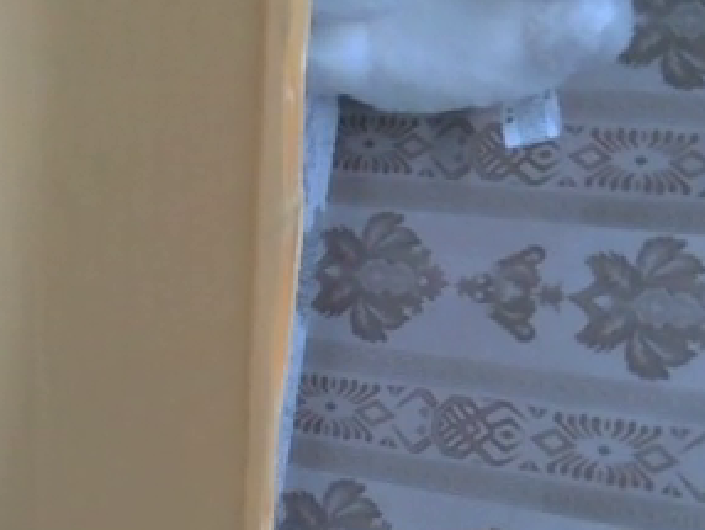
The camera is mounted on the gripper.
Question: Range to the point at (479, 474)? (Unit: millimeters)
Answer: approximately 485 millimeters

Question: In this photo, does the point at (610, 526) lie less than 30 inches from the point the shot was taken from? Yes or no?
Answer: yes

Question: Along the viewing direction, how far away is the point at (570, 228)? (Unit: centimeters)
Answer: approximately 49.3 centimeters

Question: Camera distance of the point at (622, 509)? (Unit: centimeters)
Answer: approximately 46.7 centimeters

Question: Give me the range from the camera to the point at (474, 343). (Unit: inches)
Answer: approximately 19.5 inches

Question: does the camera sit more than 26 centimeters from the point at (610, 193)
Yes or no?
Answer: yes

